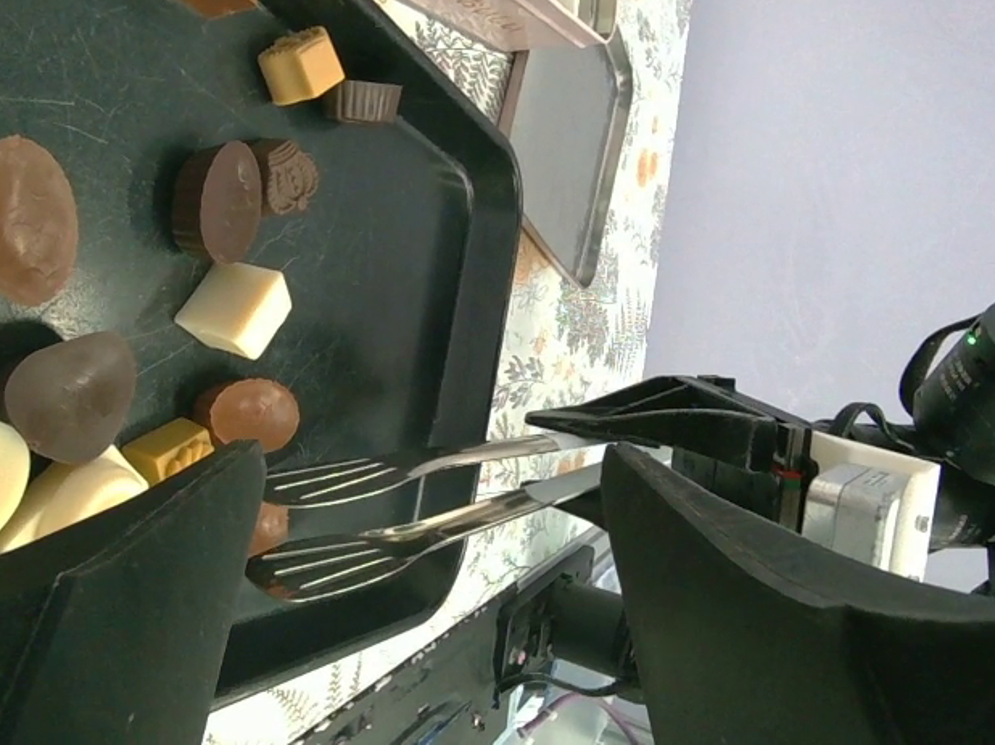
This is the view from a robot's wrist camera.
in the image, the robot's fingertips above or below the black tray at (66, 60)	Below.
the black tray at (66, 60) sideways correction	Left 3.7 in.
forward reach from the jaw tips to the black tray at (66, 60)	3.5 in.
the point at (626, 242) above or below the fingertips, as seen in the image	Above.
